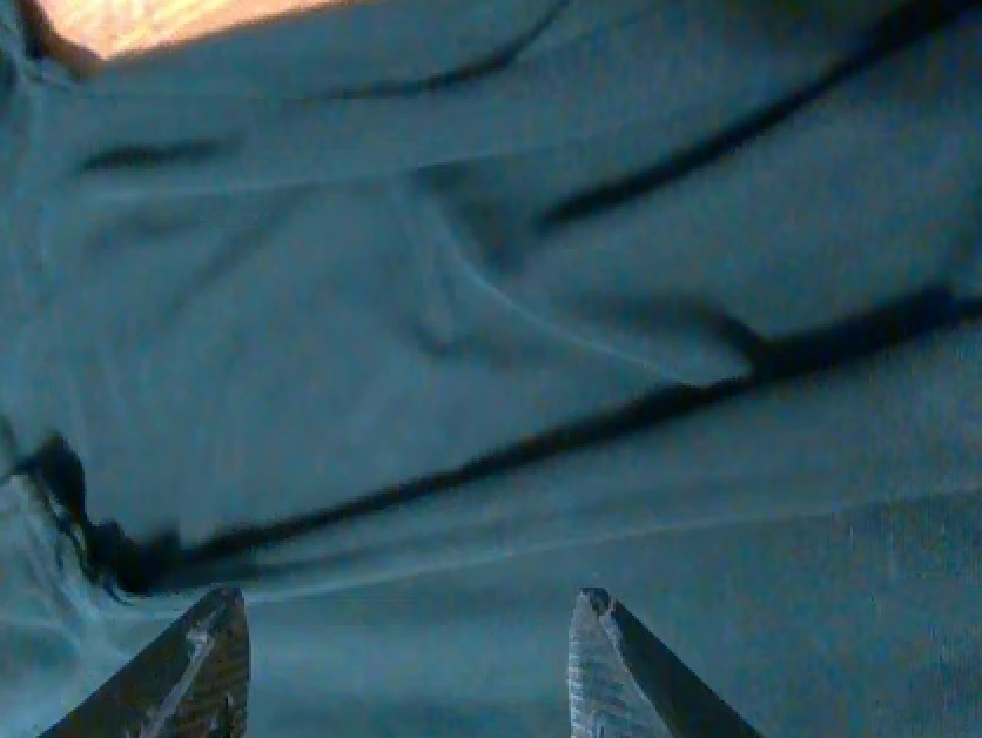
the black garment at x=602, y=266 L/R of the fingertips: Right
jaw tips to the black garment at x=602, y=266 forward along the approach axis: 14.2 centimeters
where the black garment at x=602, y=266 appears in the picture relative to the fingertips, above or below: Above
